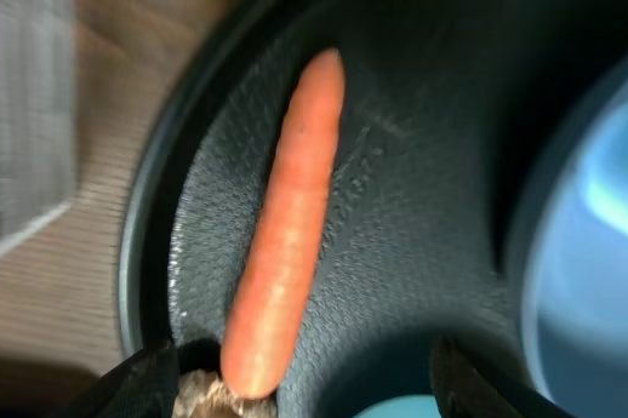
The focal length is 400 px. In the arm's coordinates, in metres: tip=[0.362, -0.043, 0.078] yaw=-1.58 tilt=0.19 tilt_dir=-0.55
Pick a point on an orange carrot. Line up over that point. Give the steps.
Orange carrot: at (274, 286)
Where the gripper would land: (288, 262)
Offset right in the picture ≈ -0.006 m
Offset up in the picture ≈ -0.010 m
Picture right, in the arm's axes = (cos(yaw), sin(yaw)) = (cos(-1.58), sin(-1.58)) = (-0.009, -1.000)
Picture up, in the arm's axes = (-sin(yaw), cos(yaw)) = (1.000, -0.009)
Move = offset right · picture right + offset up · picture up = -0.006 · (-0.009, -1.000) + (-0.010) · (1.000, -0.009) = (-0.010, 0.006) m
New position = tip + move = (0.362, -0.043) + (-0.010, 0.006) = (0.352, -0.037) m
Distance to move = √((-0.010)² + 0.006²) = 0.012 m
Lined up before moving (within 0.02 m)? 0.012 < 0.02, so yes
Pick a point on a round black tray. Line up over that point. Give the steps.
Round black tray: at (471, 70)
Where the gripper would land: (288, 262)
Offset right in the picture ≈ 0.074 m
Offset up in the picture ≈ 0.072 m
Picture right, in the arm's axes = (cos(yaw), sin(yaw)) = (cos(-1.58), sin(-1.58)) = (-0.009, -1.000)
Picture up, in the arm's axes = (-sin(yaw), cos(yaw)) = (1.000, -0.009)
Move = offset right · picture right + offset up · picture up = 0.074 · (-0.009, -1.000) + 0.072 · (1.000, -0.009) = (0.071, -0.075) m
New position = tip + move = (0.362, -0.043) + (0.071, -0.075) = (0.433, -0.118) m
Distance to move = √(0.071² + (-0.075)²) = 0.103 m
Lined up before moving (within 0.02 m)? 0.103 ≥ 0.02, so no
